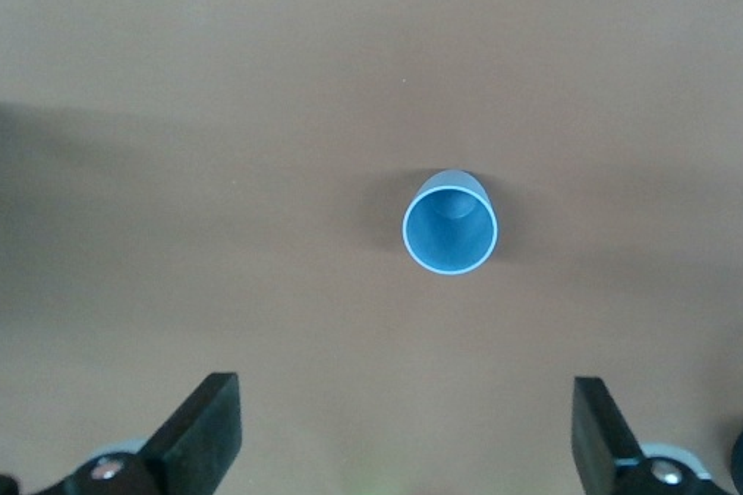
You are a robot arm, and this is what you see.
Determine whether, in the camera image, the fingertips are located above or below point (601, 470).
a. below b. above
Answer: b
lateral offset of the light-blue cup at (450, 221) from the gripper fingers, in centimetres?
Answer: 1.6 centimetres right
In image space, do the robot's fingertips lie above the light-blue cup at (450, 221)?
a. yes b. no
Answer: b
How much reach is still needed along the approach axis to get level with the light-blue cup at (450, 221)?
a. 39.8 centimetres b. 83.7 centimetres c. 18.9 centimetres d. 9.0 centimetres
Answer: a
